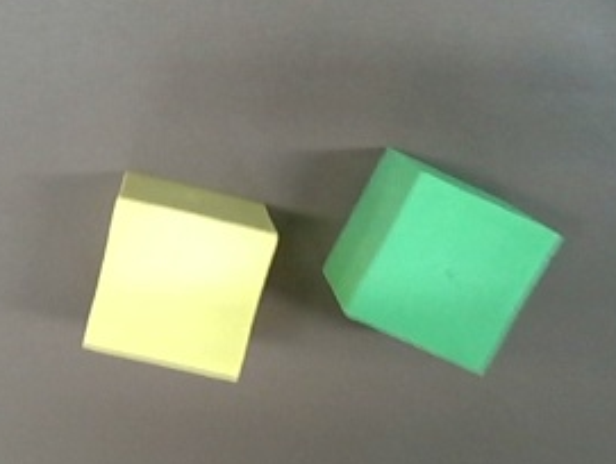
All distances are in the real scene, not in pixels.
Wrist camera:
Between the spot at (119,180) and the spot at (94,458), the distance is 13.4 centimetres.
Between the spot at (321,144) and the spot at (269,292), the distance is 7.0 centimetres.
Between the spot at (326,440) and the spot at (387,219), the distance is 12.9 centimetres.
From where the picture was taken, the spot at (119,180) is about 37.9 centimetres away.
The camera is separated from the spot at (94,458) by 40.7 centimetres.
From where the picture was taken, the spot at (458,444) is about 43.0 centimetres away.
